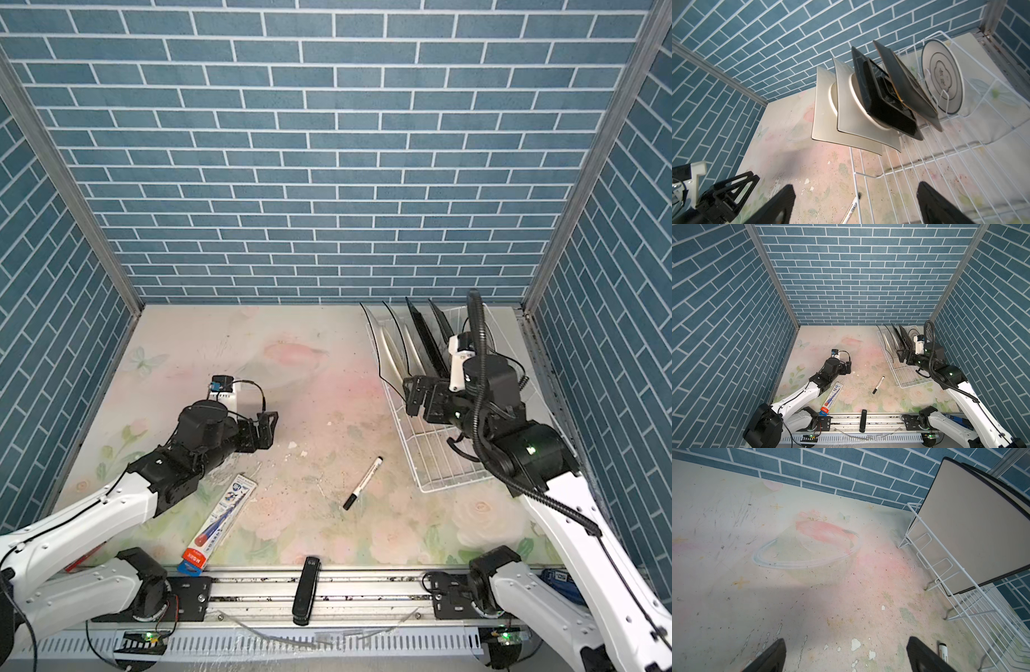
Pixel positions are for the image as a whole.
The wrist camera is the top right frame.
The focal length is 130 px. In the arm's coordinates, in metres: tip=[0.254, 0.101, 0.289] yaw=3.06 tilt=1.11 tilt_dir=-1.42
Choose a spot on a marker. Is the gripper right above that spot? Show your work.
Marker: pixel (851, 211)
Going straight down, the gripper lands at: (902, 201)
Error right in the image ~ -0.135 m
Error up in the image ~ -0.017 m
Image right, in the arm's axes = (cos(yaw), sin(yaw)) = (cos(3.06), sin(3.06)) = (-0.997, 0.082)
Image up, in the arm's axes = (-sin(yaw), cos(yaw)) = (-0.082, -0.997)
Move = error right * image right + error up * image up = -0.135 * (-0.997, 0.082) + (-0.017) * (-0.082, -0.997) = (0.136, 0.006) m
Goal = tip + move = (0.254, 0.101) + (0.136, 0.006) = (0.390, 0.107) m
Length of the move = sqrt(0.136**2 + 0.006**2) = 0.136 m
Lined up (within 0.02 m)? 0.136 >= 0.02, so no
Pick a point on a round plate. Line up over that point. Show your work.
Round plate: pixel (942, 77)
Going straight down, the gripper lands at: (902, 201)
Error right in the image ~ 0.162 m
Error up in the image ~ 0.249 m
Image right, in the arm's axes = (cos(yaw), sin(yaw)) = (cos(3.06), sin(3.06)) = (-0.997, 0.082)
Image up, in the arm's axes = (-sin(yaw), cos(yaw)) = (-0.082, -0.997)
Move = error right * image right + error up * image up = 0.162 * (-0.997, 0.082) + 0.249 * (-0.082, -0.997) = (-0.182, -0.235) m
Goal = tip + move = (0.254, 0.101) + (-0.182, -0.235) = (0.072, -0.134) m
Length of the move = sqrt((-0.182)**2 + (-0.235)**2) = 0.297 m
Lined up to begin with (within 0.02 m)? 0.297 >= 0.02, so no
